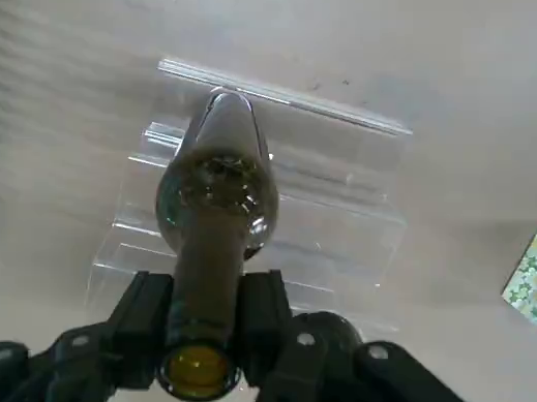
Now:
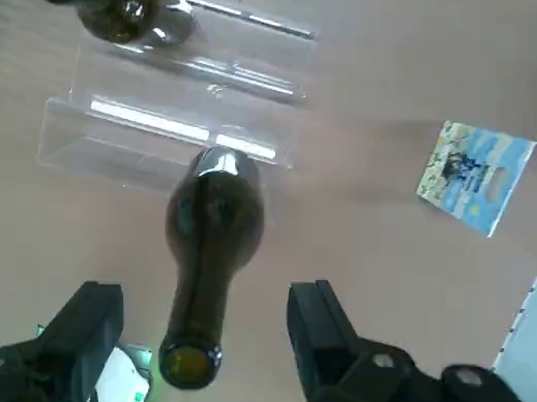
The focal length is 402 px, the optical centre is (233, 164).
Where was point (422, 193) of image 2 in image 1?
[511, 301]
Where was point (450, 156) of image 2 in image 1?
out of view
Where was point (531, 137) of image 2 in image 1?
out of view
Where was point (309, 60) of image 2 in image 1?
[393, 157]
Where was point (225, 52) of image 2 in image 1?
[292, 149]
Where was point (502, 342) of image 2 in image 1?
out of view
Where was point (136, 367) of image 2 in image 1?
out of view
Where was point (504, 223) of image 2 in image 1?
out of view
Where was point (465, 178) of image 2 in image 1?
out of view
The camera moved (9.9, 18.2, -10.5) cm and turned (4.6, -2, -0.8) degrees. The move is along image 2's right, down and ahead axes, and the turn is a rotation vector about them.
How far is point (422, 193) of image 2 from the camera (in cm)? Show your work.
In image 1: (511, 301)
Lens distortion: small
Without the rotation = (511, 301) rotated by (-4.6, 2, 0.8) degrees = (540, 347)
Shift in y = 347 - 193 = 154 px
Pixels from centre = 347 - 164 = 183 px
Depth = (focal length × move down - pixels from centre × move ahead) / shift = (402 × 18.2 - 183 × (-10.5)) / 154 = (7316.4 - (-1921.5)) / 154 = 9237.9 / 154 = 60.0 cm
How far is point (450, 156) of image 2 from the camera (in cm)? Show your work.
In image 1: out of view, so can't triangulate
Depth ≈ 56.0 cm
